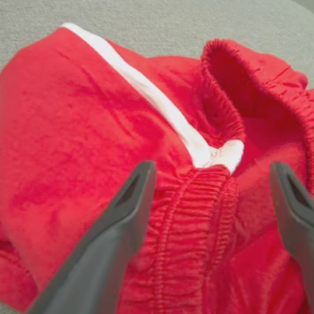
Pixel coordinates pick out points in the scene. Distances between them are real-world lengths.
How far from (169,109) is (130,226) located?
2.60 inches

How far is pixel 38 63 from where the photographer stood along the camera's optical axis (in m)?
0.124

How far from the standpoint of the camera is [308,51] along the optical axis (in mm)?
372

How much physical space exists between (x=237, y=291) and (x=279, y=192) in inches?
2.65

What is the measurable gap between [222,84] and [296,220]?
0.298 feet

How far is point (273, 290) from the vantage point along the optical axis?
0.131 m

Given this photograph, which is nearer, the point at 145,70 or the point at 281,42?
the point at 145,70

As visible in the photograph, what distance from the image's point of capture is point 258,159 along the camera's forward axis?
0.432 ft

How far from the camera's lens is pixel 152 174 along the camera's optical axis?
99mm

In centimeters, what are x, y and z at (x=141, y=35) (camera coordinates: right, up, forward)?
(-1.3, 10.9, 26.0)

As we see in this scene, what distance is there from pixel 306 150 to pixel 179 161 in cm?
6.2

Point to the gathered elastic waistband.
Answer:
(191, 229)

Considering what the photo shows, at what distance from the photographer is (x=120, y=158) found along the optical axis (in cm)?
12.0

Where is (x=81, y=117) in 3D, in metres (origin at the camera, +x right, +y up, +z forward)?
(-0.030, 0.016, 0.122)

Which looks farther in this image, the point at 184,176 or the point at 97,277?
the point at 184,176

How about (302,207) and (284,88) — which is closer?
(302,207)

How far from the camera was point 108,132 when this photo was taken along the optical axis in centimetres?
12.2

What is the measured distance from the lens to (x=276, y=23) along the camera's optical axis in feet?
1.292
